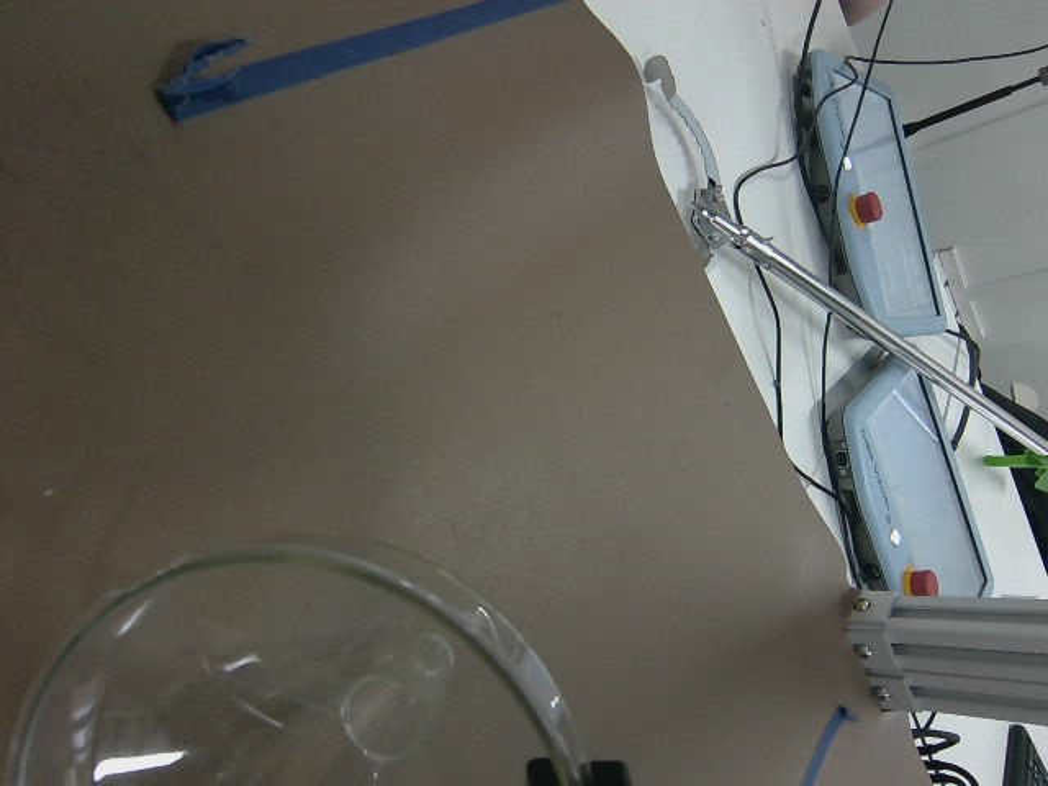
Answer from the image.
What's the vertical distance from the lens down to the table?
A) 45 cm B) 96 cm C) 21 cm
C
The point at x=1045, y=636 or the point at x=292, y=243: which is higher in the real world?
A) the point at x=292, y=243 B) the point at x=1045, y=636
B
